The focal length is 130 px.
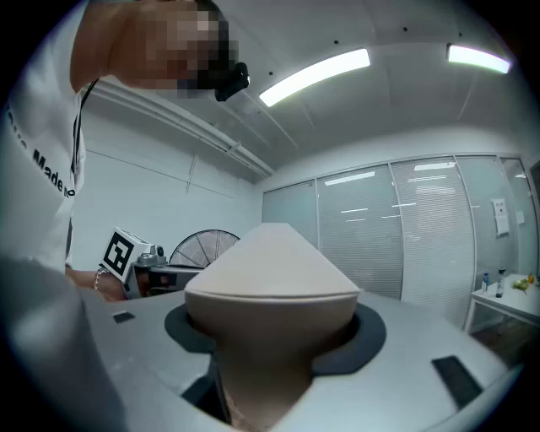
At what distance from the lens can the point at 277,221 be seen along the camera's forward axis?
2.258 m

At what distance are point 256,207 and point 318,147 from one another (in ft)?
5.360

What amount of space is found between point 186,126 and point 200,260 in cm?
163.9

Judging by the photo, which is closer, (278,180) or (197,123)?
(197,123)

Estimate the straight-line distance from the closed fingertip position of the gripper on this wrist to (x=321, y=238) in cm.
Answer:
180.6

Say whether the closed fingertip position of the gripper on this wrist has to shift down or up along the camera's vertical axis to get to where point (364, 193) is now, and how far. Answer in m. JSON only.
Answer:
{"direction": "up", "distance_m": 0.367}

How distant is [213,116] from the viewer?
1.887m

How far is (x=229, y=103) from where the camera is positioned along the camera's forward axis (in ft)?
5.602

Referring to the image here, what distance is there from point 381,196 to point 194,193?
2.618m

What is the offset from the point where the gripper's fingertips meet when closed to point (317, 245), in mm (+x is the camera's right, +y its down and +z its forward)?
(673, 352, 1646)

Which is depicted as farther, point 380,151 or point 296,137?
point 296,137

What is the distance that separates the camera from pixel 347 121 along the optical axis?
1.728 meters

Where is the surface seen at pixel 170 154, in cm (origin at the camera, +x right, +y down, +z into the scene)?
(-148.8, -92.2, 149.0)

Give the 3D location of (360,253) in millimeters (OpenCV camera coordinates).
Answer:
(1130, 463, 1391)

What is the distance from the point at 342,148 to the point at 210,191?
7.394 ft

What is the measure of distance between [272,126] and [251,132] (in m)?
0.471

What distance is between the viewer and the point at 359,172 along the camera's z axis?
1.545m

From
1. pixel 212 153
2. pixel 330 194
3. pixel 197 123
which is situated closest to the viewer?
pixel 197 123

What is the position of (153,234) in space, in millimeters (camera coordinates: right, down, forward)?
(-1453, 212, 1243)

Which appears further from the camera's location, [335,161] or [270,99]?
[335,161]

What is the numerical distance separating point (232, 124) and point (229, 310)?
2.915 metres

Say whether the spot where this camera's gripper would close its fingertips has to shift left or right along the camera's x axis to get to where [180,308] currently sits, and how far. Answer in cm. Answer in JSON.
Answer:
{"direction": "left", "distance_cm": 5.1}

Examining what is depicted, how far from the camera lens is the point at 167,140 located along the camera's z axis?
56.82 inches

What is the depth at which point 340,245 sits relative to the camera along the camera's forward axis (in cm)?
156.6

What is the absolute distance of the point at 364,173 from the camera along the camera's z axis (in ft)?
4.918

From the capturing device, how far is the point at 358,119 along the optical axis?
5.285 feet

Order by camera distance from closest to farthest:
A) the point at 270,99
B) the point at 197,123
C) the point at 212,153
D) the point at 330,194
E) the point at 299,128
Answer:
the point at 270,99
the point at 197,123
the point at 330,194
the point at 212,153
the point at 299,128
